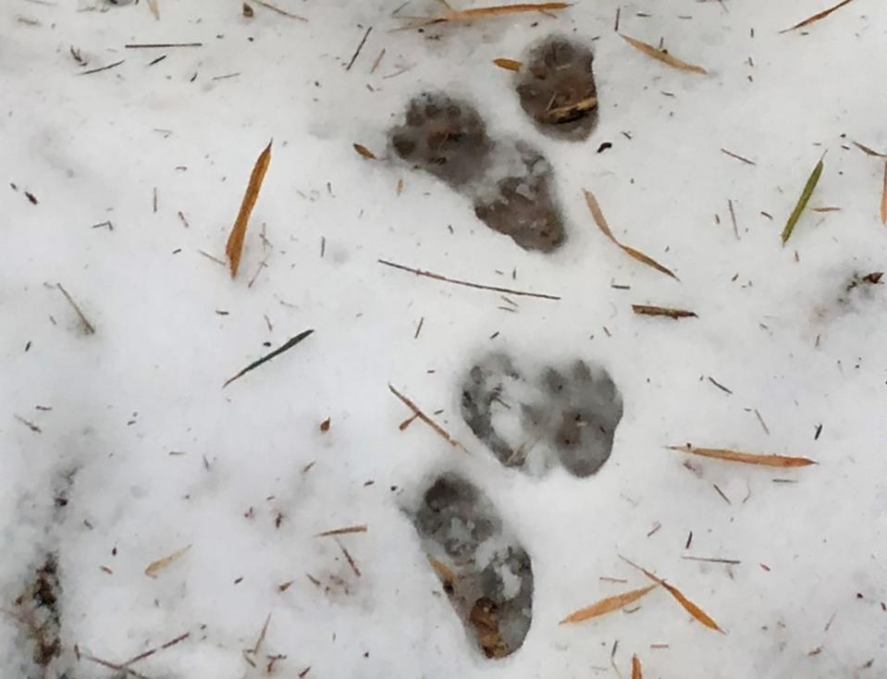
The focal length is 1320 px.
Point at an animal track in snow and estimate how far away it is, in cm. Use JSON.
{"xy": [476, 563], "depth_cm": 78.7}
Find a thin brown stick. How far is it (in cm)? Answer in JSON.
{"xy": [468, 283], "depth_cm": 82.0}
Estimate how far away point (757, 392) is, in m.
0.817
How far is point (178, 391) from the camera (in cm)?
78.2
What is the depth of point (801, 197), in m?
0.842
